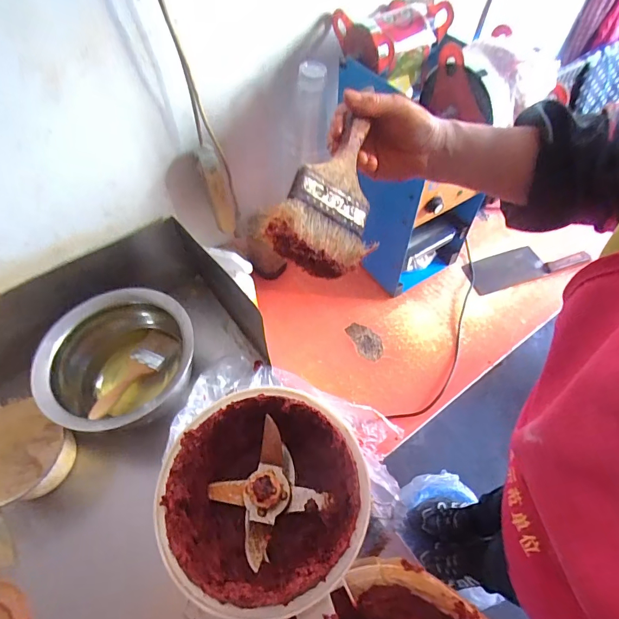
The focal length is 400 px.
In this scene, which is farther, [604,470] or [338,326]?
[338,326]

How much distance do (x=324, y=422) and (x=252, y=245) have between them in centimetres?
53.3

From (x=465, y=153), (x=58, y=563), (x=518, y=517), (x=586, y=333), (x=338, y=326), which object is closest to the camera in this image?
(x=586, y=333)

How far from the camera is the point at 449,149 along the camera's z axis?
0.375 m

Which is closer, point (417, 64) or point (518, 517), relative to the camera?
point (518, 517)

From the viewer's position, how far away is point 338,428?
1.405 feet

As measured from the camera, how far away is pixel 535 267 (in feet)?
3.283

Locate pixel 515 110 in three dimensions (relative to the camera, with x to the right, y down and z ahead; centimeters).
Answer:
(28.9, -28.0, 55.9)

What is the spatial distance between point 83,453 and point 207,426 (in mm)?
386

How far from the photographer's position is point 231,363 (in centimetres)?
73.3

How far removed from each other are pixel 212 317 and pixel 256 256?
182 millimetres

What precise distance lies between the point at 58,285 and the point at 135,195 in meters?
0.221

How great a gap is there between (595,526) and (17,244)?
76.8 centimetres

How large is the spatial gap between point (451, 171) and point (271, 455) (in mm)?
354

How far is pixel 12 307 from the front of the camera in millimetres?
705

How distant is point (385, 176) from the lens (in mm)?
387

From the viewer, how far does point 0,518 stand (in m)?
0.645

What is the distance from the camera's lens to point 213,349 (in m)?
0.808

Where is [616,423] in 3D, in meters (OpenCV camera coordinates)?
(0.149, 0.055, 0.194)

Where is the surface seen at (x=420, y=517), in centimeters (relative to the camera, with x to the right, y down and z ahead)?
(29.7, 55.5, 106.0)

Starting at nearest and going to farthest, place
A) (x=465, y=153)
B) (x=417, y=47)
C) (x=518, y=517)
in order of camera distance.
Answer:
(x=465, y=153)
(x=518, y=517)
(x=417, y=47)

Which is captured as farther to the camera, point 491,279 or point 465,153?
point 491,279

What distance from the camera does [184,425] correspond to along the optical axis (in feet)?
2.065
